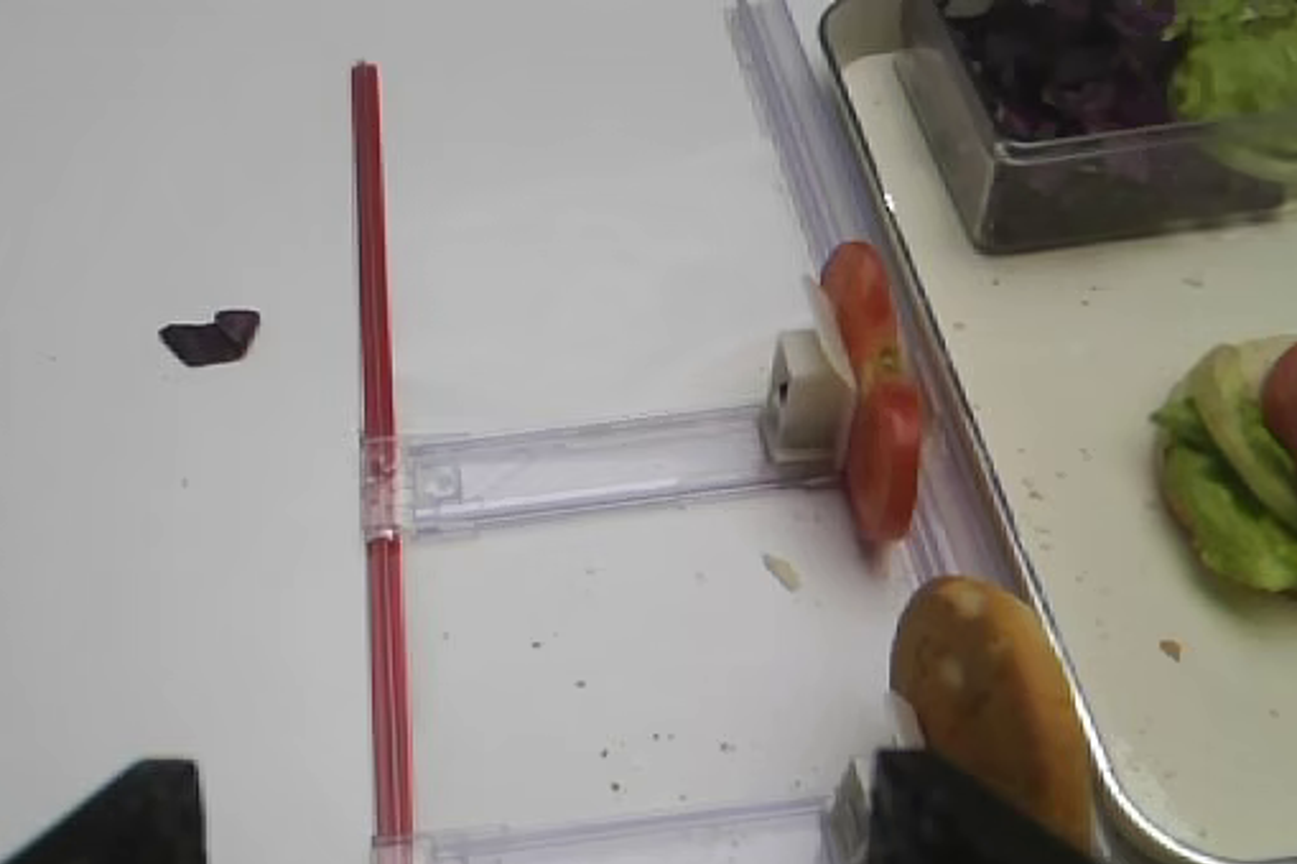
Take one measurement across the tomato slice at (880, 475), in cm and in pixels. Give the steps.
True span ≈ 4.6 cm
Edge pixels: (875, 542), (888, 384)
Apparent span = sqrt((888 - 875)^2 + (542 - 384)^2) = 159 px
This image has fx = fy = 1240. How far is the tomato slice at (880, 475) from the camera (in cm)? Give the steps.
Distance from the camera = focal length * true span / apparent span = 1240 * 4.6 / 159 = 35.9 cm
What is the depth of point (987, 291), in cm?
43.8
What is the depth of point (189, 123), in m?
0.524
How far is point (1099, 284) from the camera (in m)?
0.436
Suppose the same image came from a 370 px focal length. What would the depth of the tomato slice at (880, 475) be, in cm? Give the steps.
Distance from the camera = focal length * true span / apparent span = 370 * 4.6 / 159 = 10.7 cm
